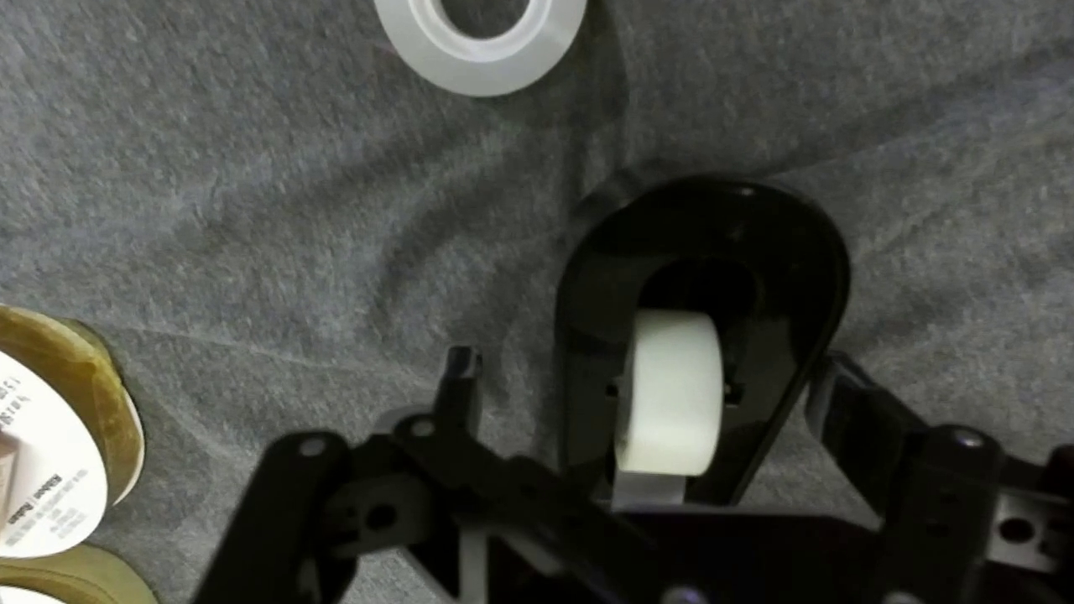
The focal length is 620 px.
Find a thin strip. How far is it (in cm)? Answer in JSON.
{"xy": [650, 491], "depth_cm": 16.1}
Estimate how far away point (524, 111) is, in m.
0.179
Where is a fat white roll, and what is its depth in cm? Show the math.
Location: (674, 394)
Opposite edges: (617, 406), (723, 416)
Size in the image = sqrt((723 - 617)^2 + (416 - 406)^2) = 106 px
True size ≈ 2.4 cm
Distance from the camera = focal length * true size / size in the image = 620 * 2.4 / 106 = 14.0 cm
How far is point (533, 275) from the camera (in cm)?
20.0
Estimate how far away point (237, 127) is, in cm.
18.5
